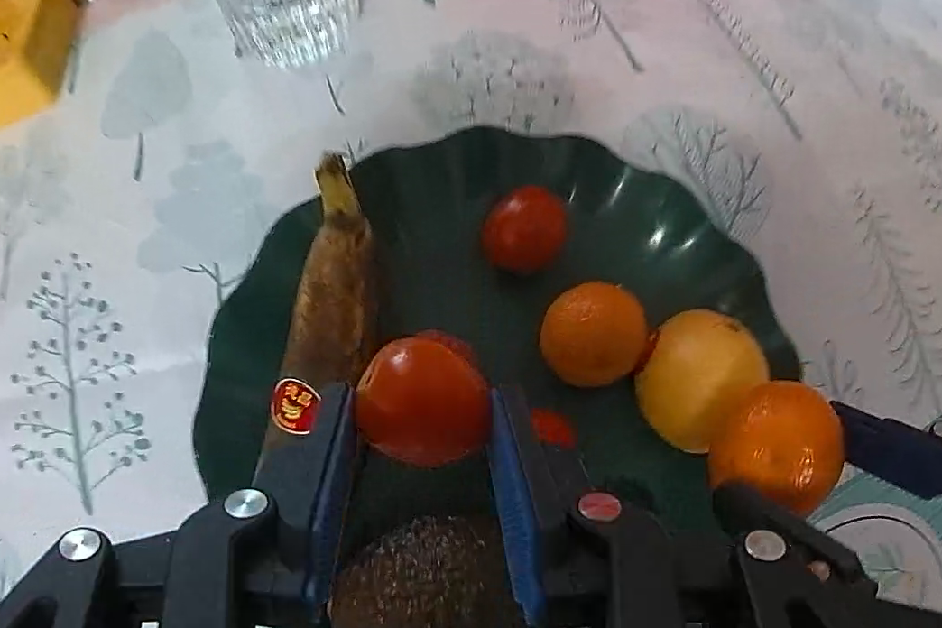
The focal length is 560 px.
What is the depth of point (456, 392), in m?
0.11
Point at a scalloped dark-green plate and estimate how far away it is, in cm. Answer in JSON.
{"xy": [677, 228], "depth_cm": 22.1}
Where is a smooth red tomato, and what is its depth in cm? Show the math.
Location: (421, 401)
Endpoints: (406, 337), (437, 467)
Span in pixels = √((437 - 406)² + (467 - 337)²) = 134 px
Real span ≈ 2.9 cm
Distance from the camera = focal length × real span / span in pixels = 560 × 2.9 / 134 = 12.1 cm
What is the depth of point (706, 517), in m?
0.18
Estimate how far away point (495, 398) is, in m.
0.11
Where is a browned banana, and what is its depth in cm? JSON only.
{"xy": [337, 299], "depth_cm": 19.0}
